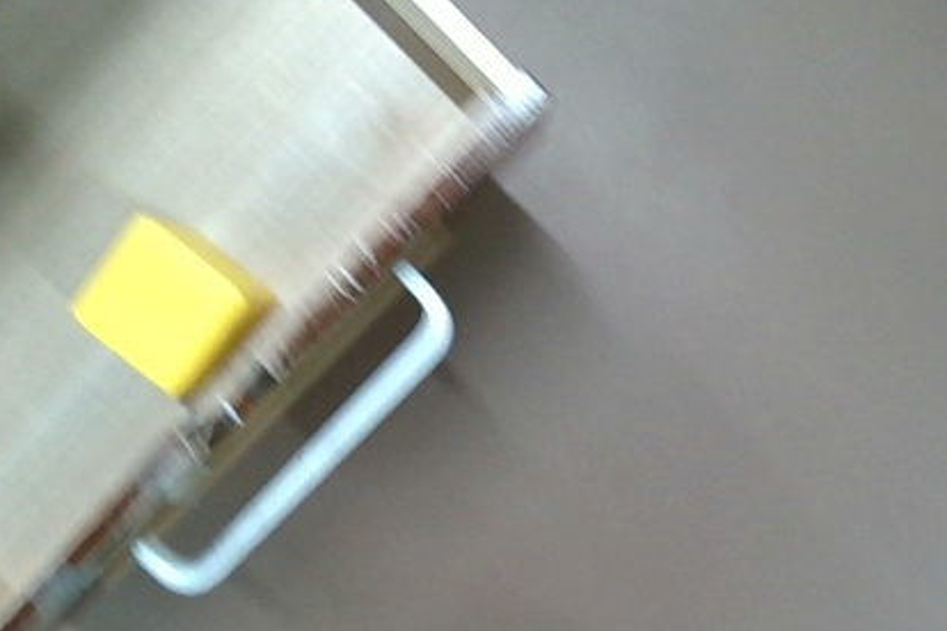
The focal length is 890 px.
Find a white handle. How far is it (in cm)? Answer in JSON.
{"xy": [419, 353], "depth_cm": 35.5}
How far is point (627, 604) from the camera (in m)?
0.51
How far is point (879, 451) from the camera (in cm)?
49.5
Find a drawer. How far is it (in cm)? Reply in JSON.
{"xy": [227, 60], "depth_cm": 37.2}
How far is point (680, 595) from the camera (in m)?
0.51
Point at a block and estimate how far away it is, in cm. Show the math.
Pixel: (165, 300)
Endpoints: (107, 253), (229, 350)
Size in the image = sqrt((229 - 107)^2 + (350 - 253)^2) = 156 px
True size ≈ 5.8 cm
Depth = focal length * true size / size in the image = 890 * 5.8 / 156 = 33.1 cm
